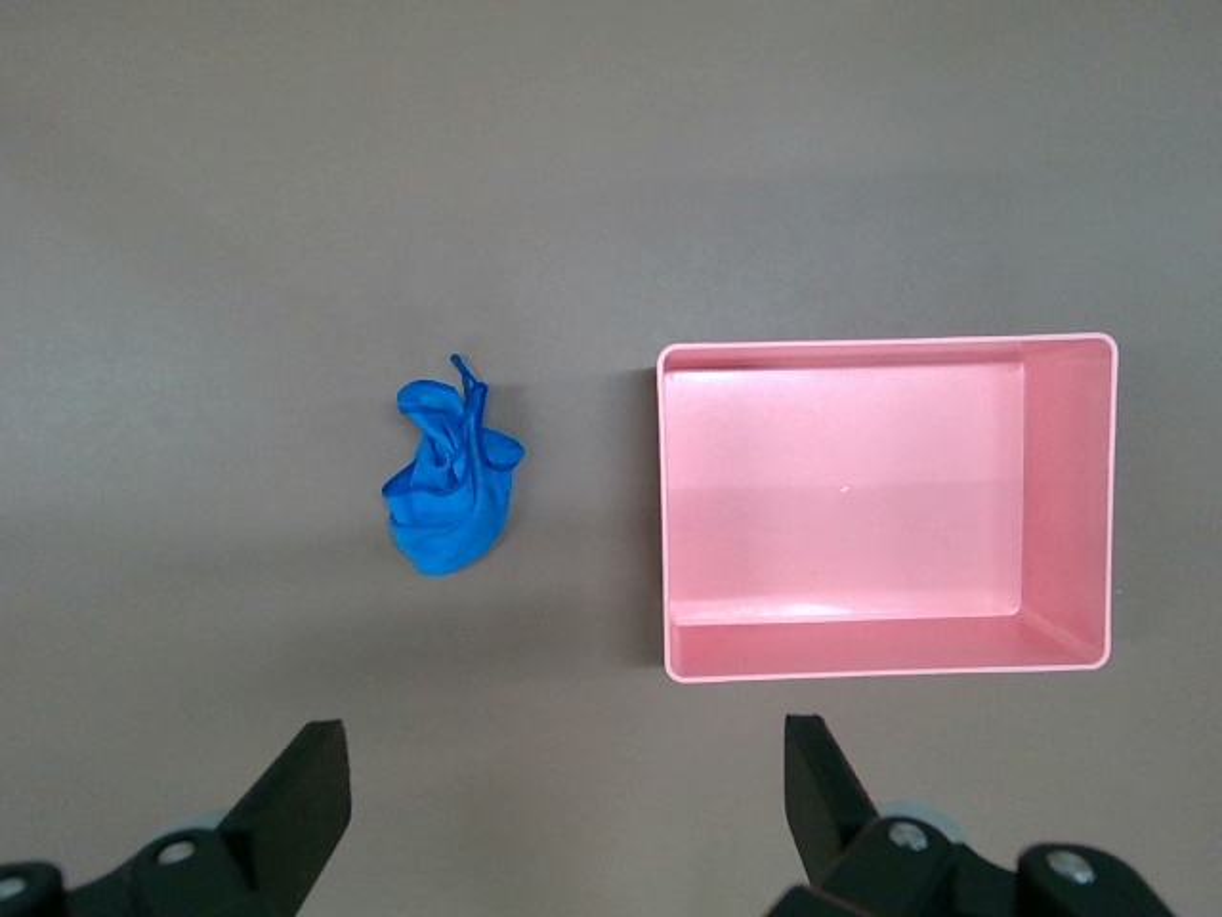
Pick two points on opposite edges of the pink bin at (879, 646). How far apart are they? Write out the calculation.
Physical size ≈ 33.2 cm
Edges: (662, 514), (1112, 503)
Apparent size = sqrt((1112 - 662)^2 + (514 - 503)^2) = 450 px
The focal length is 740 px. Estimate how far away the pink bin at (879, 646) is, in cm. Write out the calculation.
Distance = focal length * physical size / apparent size = 740 * 33.2 / 450 = 54.6 cm
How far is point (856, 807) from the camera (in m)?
0.115
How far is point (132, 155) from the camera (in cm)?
59.4
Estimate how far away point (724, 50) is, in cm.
58.5
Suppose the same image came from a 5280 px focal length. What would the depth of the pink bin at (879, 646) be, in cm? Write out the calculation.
Distance = focal length * physical size / apparent size = 5280 * 33.2 / 450 = 389.5 cm
